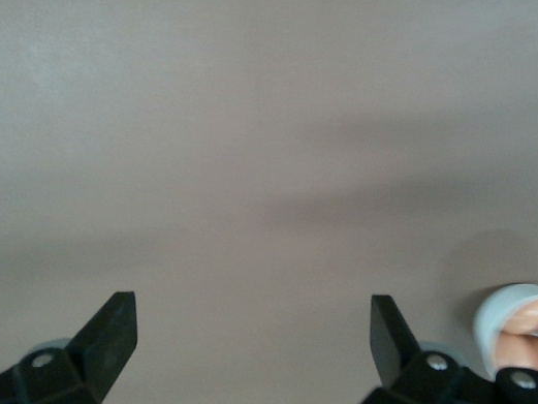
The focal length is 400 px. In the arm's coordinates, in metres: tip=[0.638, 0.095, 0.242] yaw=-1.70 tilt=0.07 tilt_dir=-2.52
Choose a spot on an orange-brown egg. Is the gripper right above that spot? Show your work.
Orange-brown egg: pixel (532, 316)
Where the gripper would land: (259, 177)
Error right in the image ≈ 0.282 m
Error up in the image ≈ -0.151 m
Image right, in the arm's axes = (cos(yaw), sin(yaw)) = (cos(-1.70), sin(-1.70)) = (-0.129, -0.992)
Image up, in the arm's axes = (-sin(yaw), cos(yaw)) = (0.992, -0.129)
Move = error right × image right + error up × image up = 0.282 × (-0.129, -0.992) + (-0.151) × (0.992, -0.129) = (-0.186, -0.260) m
Goal = tip + move = (0.638, 0.095) + (-0.186, -0.260) = (0.452, -0.165) m
Distance to move = √((-0.186)² + (-0.260)²) = 0.320 m
Lined up (within 0.02 m)? 0.320 ≥ 0.02, so no
